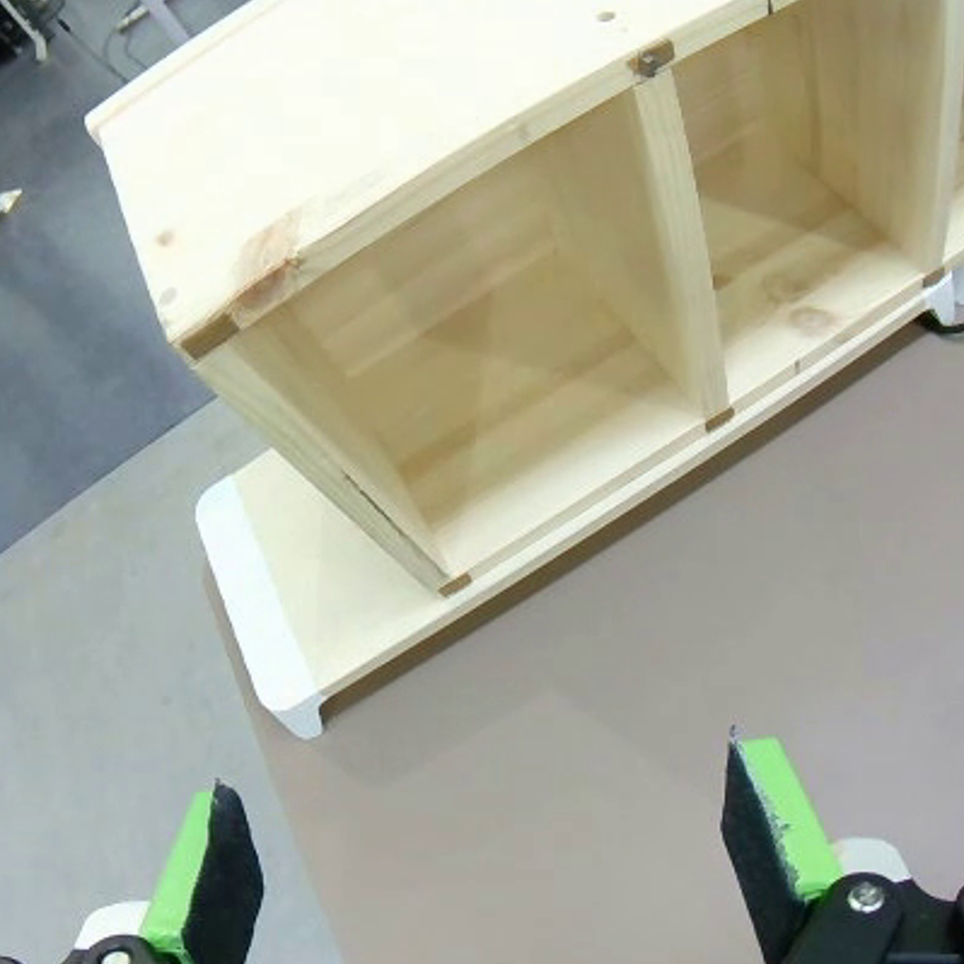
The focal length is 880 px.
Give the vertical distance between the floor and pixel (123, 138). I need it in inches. 13.6 inches
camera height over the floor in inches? 21.0 inches
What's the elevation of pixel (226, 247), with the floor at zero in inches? 13.4 inches
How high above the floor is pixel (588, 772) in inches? 0.0 inches
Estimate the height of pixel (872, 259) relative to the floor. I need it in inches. 2.8 inches
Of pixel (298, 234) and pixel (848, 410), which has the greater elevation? pixel (298, 234)
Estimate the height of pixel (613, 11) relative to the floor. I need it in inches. 13.4 inches
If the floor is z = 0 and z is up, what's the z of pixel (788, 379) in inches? 2.4 inches
